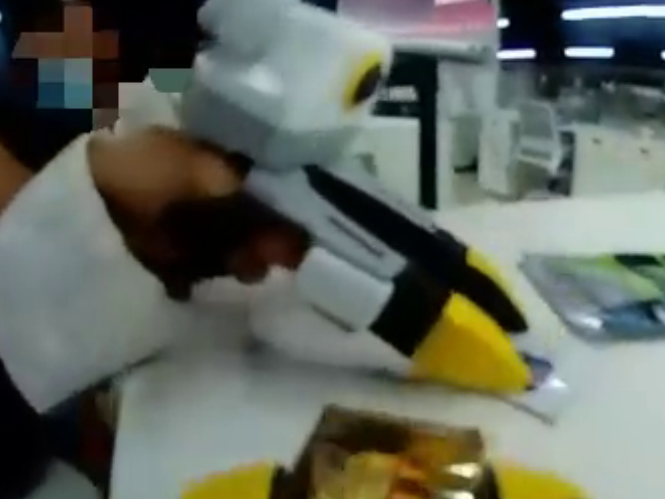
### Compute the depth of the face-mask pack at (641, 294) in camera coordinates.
21.0 centimeters.

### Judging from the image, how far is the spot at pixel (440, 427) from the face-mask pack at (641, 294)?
17.9 centimeters.

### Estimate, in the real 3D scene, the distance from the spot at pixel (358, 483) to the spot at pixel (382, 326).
5.7 centimeters.

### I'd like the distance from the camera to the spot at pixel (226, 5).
13.8 centimeters.

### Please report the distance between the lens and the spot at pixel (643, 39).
337.0 centimeters.

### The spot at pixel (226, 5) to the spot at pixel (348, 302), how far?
12.2 centimeters.

